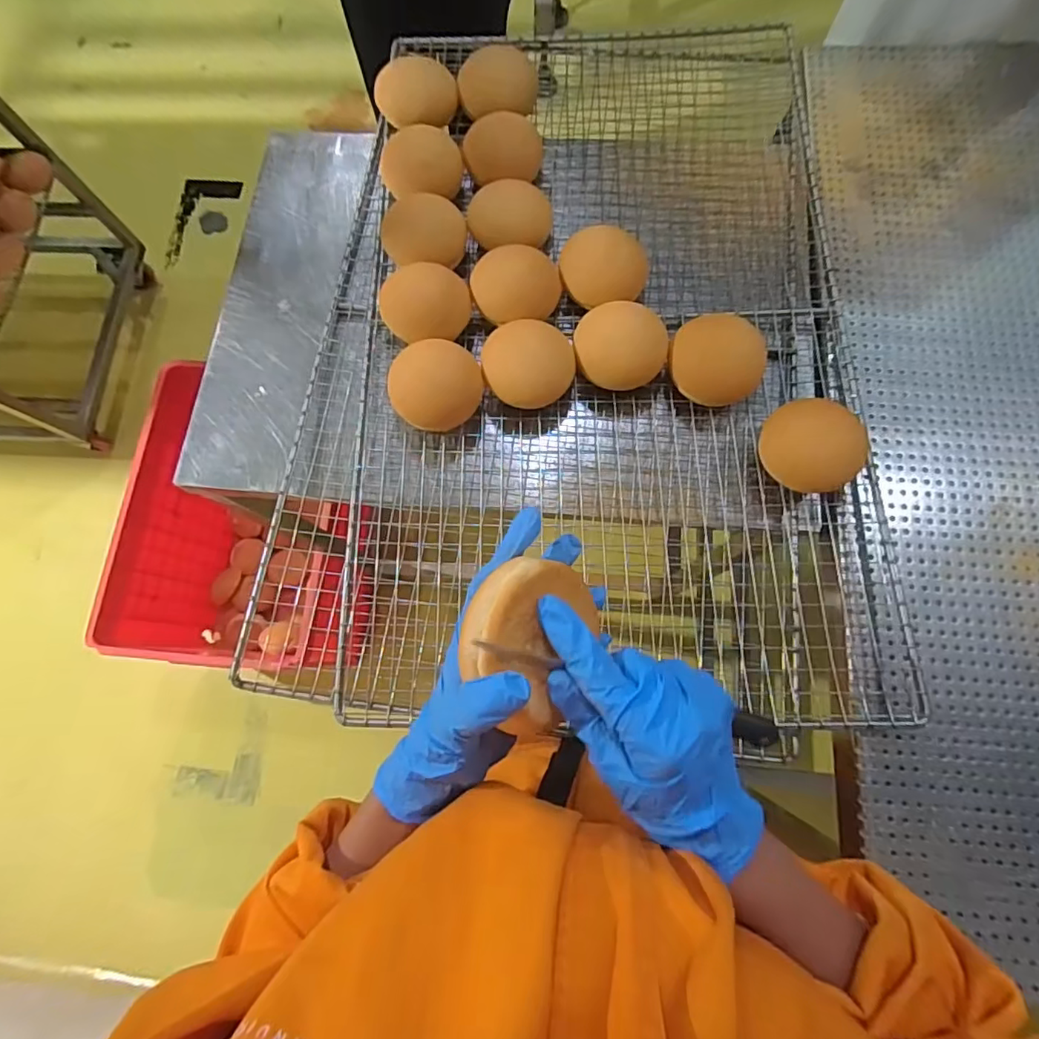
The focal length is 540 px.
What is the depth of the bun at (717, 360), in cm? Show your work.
Edges: (668, 360), (767, 360)
Real size ≈ 10.6 cm
Size in pixels = 767 − 668 = 99 px
Depth = focal length × real size / size in pixels = 540 × 10.6 / 99 = 57.8 cm
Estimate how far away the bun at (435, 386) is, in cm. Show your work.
Edges: (386, 386), (484, 386)
Real size ≈ 10.7 cm
Size in pixels = 484 − 386 = 98 px
Depth = focal length × real size / size in pixels = 540 × 10.7 / 98 = 59.0 cm
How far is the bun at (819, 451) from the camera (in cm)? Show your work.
Edges: (757, 446), (869, 446)
Real size ≈ 11.4 cm
Size in pixels = 869 − 757 = 112 px
Depth = focal length × real size / size in pixels = 540 × 11.4 / 112 = 55.0 cm
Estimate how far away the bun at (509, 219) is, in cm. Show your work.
Edges: (466, 215), (552, 215)
Real size ≈ 10.2 cm
Size in pixels = 552 − 466 = 86 px
Depth = focal length × real size / size in pixels = 540 × 10.2 / 86 = 64.0 cm
